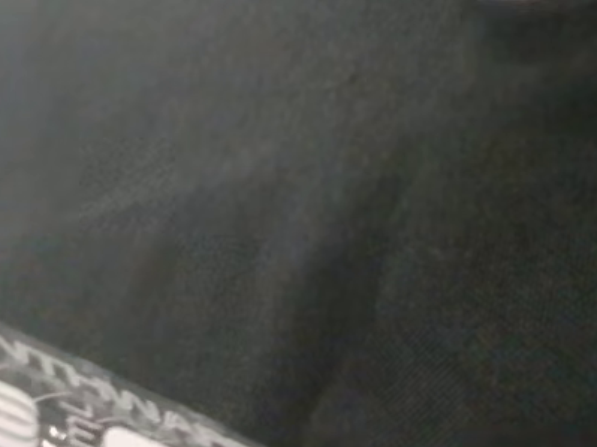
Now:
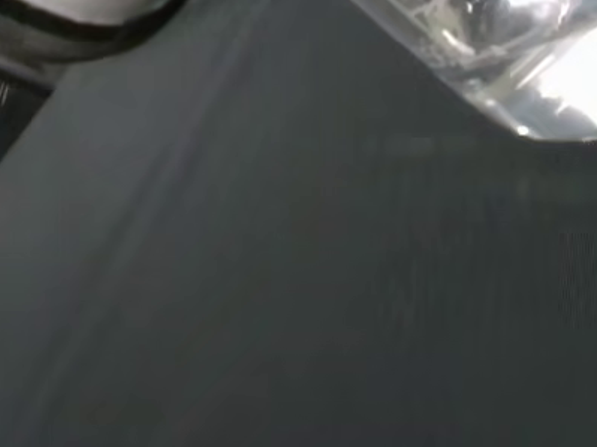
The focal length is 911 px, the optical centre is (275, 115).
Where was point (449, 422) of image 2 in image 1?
[314, 32]
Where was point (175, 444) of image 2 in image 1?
[111, 113]
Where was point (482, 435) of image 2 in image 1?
[337, 35]
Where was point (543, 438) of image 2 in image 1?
[383, 22]
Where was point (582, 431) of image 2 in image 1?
[413, 7]
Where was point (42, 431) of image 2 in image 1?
[16, 132]
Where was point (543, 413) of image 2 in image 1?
[386, 2]
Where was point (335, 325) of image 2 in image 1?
out of view
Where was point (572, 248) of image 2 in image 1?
out of view
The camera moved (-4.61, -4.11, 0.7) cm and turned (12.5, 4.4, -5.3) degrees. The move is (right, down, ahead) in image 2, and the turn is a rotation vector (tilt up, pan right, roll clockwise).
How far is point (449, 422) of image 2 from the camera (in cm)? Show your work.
In image 1: (314, 32)
Lens distortion: small
With the camera's turn undone = (314, 32) rotated by (-12.5, -4.4, 5.3) degrees = (242, 232)
Disparity in x = 242 - 449 = -207 px
Pixels from centre = 242 - 275 = -33 px
Depth = (focal length * move right - pixels from centre * move ahead) / disparity = (911 * (-4.61) - (-33) * 0.7) / (-207) = (-4199.71 - (-23.1)) / (-207) = -4176.61 / (-207) = 20.2 cm
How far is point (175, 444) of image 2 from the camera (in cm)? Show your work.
In image 1: (111, 113)
Lens distortion: small
With the camera's turn undone = (111, 113) rotated by (-12.5, -4.4, 5.3) degrees = (24, 297)
Disparity in x = 24 - 175 = -151 px
Pixels from centre = 24 - 275 = -251 px
Depth = (focal length * move right - pixels from centre * move ahead) / disparity = (911 * (-4.61) - (-251) * 0.7) / (-151) = (-4199.71 - (-175.7)) / (-151) = -4024.01 / (-151) = 26.6 cm
